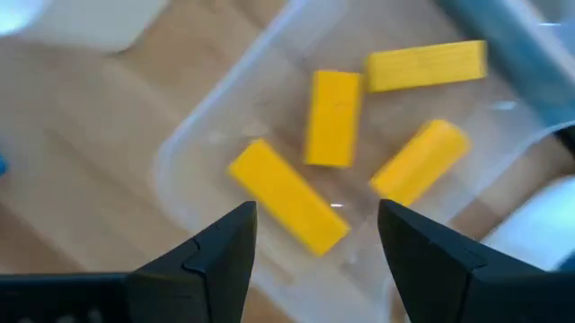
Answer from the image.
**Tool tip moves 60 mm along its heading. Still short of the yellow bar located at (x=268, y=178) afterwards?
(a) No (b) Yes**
(b) Yes

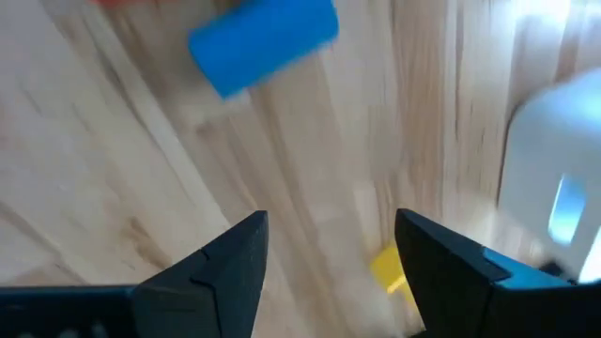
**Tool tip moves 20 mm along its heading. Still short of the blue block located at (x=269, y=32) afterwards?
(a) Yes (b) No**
(a) Yes

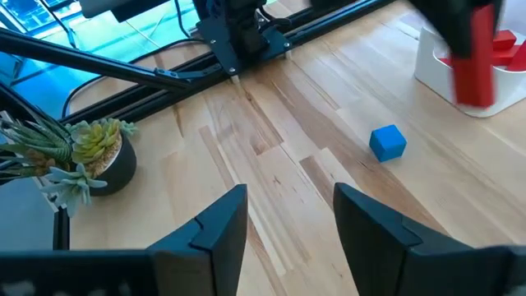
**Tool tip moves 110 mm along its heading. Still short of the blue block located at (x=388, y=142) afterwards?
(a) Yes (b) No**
(a) Yes

